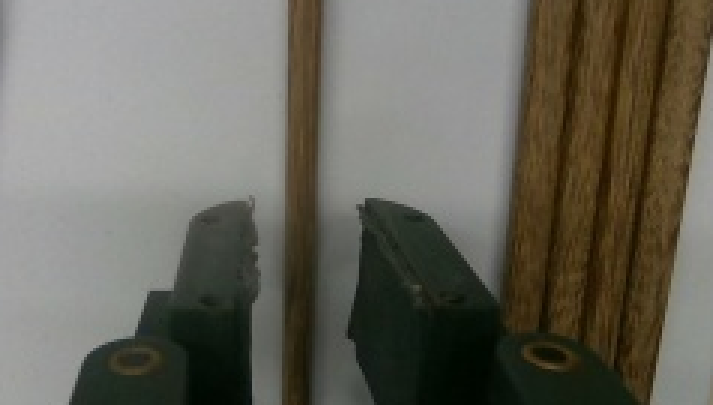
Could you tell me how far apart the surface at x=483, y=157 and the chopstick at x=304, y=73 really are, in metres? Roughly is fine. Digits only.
0.04
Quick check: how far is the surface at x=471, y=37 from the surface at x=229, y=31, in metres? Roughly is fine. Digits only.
0.04
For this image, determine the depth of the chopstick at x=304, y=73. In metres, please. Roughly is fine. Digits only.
0.12
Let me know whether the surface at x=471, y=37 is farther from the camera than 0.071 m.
yes
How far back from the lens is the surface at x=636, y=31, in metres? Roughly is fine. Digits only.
0.11
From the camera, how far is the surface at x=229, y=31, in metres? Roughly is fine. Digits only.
0.12
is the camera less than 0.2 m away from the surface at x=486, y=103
yes
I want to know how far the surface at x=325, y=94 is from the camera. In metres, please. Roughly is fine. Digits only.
0.12
